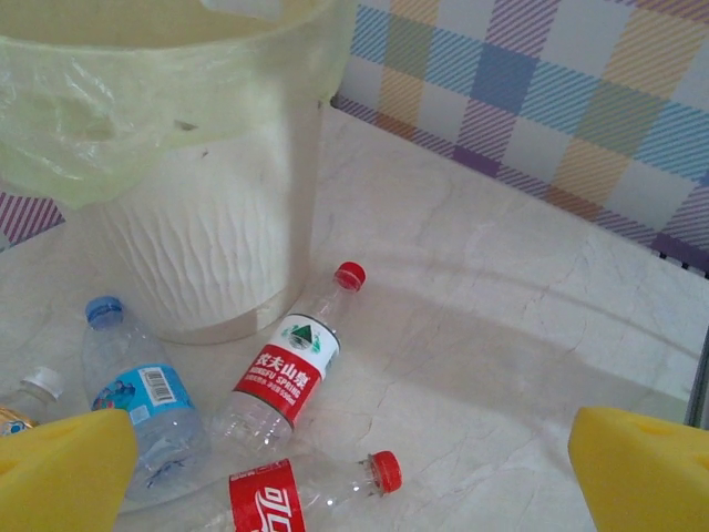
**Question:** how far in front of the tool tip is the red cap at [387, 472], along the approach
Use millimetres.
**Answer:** 161 millimetres

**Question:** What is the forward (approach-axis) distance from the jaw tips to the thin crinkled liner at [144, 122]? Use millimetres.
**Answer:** 187 millimetres

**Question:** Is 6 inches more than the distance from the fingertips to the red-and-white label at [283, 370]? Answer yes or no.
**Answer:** no

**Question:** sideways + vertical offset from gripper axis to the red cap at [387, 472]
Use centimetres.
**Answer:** right by 3.0 centimetres, down by 21.5 centimetres

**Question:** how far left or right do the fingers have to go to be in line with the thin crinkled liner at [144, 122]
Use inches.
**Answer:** left by 4.5 inches

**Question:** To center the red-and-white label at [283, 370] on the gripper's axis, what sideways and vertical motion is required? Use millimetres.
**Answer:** left by 55 millimetres, down by 165 millimetres

